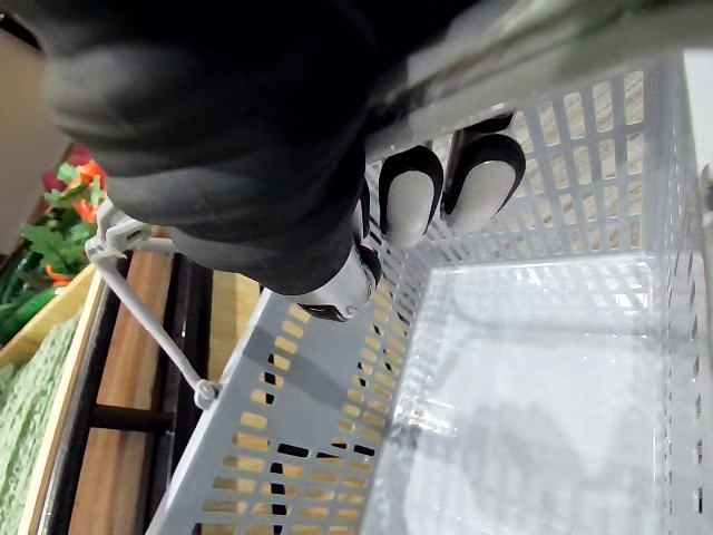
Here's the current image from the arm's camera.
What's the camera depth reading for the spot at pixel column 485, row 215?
103 mm
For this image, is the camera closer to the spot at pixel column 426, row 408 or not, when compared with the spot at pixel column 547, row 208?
no
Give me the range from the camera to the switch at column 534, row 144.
I don't see any switch in this image.
